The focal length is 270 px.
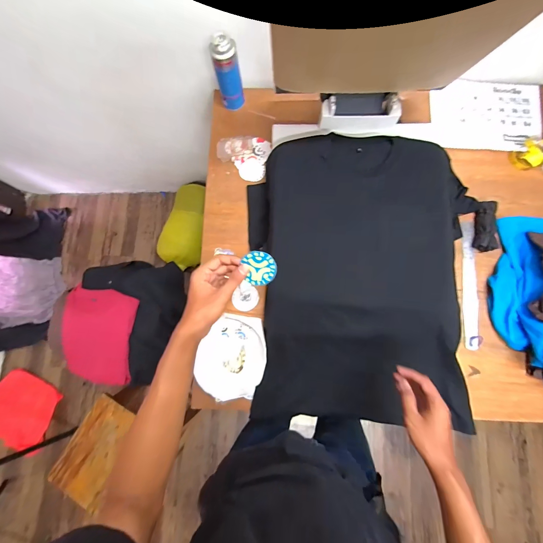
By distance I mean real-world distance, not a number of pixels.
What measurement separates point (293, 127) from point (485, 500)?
185.7cm

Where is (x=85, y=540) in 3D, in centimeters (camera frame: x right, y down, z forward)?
(-17.9, 25.8, 25.9)

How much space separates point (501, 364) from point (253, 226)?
694 millimetres

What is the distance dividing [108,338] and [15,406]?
43.22 inches

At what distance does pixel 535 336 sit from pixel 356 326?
385mm

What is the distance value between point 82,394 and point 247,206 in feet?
4.746

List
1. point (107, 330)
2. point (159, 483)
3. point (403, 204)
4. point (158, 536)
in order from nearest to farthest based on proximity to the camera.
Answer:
point (159, 483), point (403, 204), point (107, 330), point (158, 536)

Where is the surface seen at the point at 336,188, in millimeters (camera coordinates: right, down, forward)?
(153, -195, 633)

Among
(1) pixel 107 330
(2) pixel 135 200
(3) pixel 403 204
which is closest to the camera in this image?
(3) pixel 403 204

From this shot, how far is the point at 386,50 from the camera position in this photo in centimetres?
62.5

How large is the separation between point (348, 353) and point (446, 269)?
29.5 centimetres

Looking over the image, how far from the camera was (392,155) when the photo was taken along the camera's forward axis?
635 mm

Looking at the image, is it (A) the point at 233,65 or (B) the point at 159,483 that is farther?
(A) the point at 233,65

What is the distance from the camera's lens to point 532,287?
629 millimetres

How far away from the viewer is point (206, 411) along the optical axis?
4.569ft

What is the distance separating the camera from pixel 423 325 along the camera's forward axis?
60.4 cm

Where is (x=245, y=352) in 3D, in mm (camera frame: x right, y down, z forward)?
(-64, 198, 656)

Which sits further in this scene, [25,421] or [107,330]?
[25,421]

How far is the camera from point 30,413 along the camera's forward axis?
140.2 centimetres

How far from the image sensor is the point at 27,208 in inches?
68.55

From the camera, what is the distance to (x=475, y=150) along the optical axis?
74.2 cm

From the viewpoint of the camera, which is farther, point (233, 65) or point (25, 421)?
point (25, 421)

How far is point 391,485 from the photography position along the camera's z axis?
1.327 m
